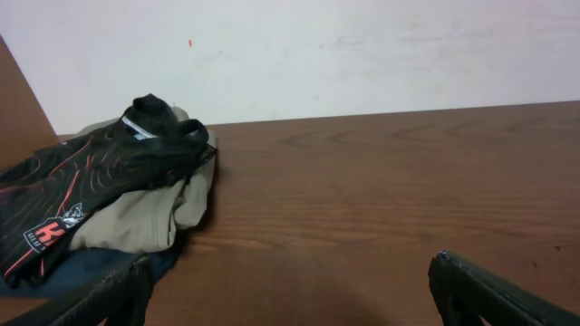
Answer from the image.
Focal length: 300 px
[INFO] lateral correction for the cloth located at (133, 226): left
[INFO] the cloth located at (133, 226) distance along gripper axis: 5.9 inches
